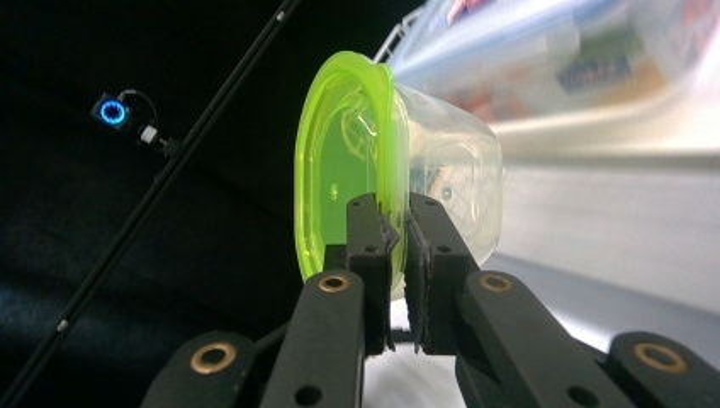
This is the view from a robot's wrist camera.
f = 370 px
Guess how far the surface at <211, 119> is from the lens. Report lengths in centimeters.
108.9 centimeters
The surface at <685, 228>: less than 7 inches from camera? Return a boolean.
false
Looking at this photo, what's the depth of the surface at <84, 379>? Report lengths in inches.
41.2 inches
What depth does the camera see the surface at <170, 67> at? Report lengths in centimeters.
105.9 centimeters
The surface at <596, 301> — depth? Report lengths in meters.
0.340 meters
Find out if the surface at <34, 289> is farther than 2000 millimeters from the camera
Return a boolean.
false
